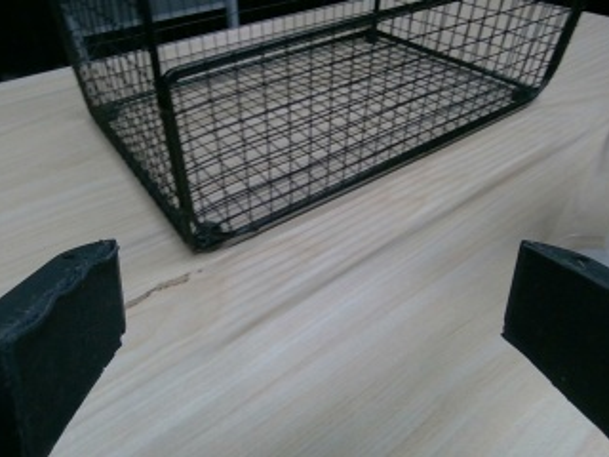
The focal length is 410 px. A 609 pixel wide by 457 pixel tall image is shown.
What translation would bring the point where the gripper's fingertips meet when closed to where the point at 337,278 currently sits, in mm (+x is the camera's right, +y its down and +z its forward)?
(15, 19, 104)

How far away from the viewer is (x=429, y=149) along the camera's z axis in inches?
12.00

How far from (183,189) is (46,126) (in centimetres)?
22.8

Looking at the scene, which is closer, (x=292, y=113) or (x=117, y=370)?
(x=117, y=370)

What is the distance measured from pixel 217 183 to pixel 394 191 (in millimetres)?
116

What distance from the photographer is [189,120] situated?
33.6 cm

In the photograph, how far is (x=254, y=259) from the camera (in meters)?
0.227

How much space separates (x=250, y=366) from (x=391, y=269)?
9.1cm

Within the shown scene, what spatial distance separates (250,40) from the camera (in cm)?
47.0

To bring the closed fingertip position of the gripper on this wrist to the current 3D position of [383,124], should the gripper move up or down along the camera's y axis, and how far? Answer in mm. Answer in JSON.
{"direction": "up", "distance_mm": 89}

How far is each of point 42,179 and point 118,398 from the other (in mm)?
186

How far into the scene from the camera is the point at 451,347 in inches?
7.46

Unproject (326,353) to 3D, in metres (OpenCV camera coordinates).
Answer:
(0.010, 0.056, 0.186)

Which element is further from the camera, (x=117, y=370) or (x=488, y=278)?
(x=488, y=278)

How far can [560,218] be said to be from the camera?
0.839ft

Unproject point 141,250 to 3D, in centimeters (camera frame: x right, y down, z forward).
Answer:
(-9.3, 1.3, 23.1)

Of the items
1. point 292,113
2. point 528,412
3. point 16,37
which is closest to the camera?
point 528,412

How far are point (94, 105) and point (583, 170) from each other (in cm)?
36.7

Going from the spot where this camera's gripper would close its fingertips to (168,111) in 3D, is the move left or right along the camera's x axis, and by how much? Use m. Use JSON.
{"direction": "left", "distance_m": 0.055}

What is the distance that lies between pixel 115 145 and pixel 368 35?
0.317 meters

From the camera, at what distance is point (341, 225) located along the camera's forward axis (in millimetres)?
249

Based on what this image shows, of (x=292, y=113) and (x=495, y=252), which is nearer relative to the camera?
(x=495, y=252)

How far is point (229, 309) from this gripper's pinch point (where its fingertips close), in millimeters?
102

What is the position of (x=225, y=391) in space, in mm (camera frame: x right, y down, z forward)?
(-33, 69, 172)

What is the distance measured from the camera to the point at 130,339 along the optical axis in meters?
0.188

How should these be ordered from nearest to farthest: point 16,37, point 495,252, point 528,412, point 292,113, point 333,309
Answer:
point 528,412 < point 333,309 < point 495,252 < point 292,113 < point 16,37

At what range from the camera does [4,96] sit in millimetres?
373
